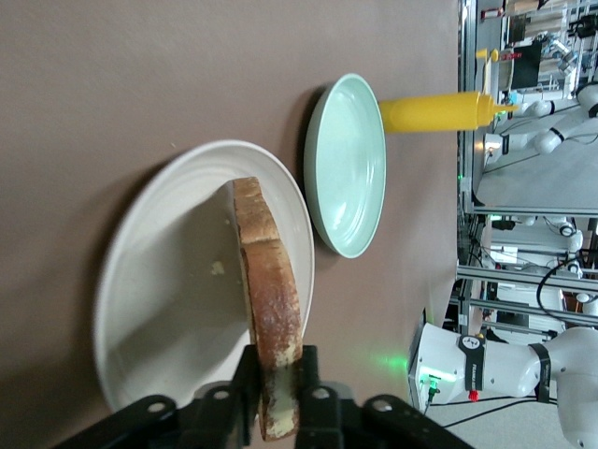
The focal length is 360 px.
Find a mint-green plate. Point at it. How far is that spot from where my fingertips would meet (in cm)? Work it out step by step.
Where the fingertips would meet: at (279, 365), depth ≈ 16.4 cm
Mint-green plate: at (346, 149), depth ≈ 43.3 cm
Forward = object depth − fingertip depth = 43.3 − 16.4 = 26.9 cm
Right of the fingertips ≈ 6.3 cm
Down from the fingertips ≈ -15.7 cm
Straight-line distance = √(forward² + right² + down²) = √(26.9² + 6.3² + (-15.7)²) = 31.8 cm
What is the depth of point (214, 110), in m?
0.251
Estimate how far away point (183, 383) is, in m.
0.227
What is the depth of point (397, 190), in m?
0.667
